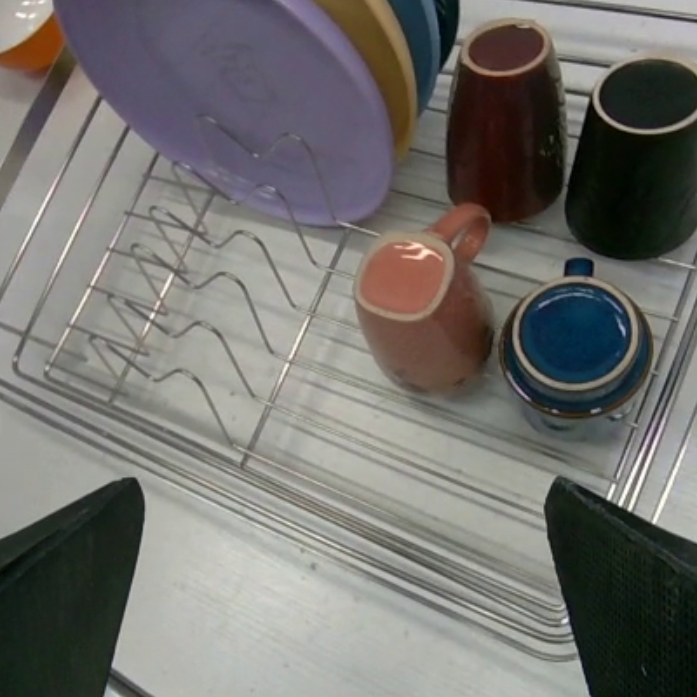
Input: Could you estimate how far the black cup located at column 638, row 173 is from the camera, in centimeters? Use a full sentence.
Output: Seen from the camera, the black cup located at column 638, row 173 lies at a depth of 31 cm.
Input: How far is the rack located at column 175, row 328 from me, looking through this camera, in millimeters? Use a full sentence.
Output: In camera coordinates, the rack located at column 175, row 328 has a depth of 472 mm.
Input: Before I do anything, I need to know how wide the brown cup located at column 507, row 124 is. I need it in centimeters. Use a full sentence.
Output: The span of the brown cup located at column 507, row 124 from edge to edge is 6 cm.
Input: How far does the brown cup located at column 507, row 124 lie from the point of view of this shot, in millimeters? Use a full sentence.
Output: From where the picture was taken, the brown cup located at column 507, row 124 is about 328 mm away.
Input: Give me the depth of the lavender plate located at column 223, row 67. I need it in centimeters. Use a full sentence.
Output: The camera is separated from the lavender plate located at column 223, row 67 by 37 cm.
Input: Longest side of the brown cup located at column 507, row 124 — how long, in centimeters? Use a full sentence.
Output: The true length of the brown cup located at column 507, row 124, not its pixel size, is 10 cm.
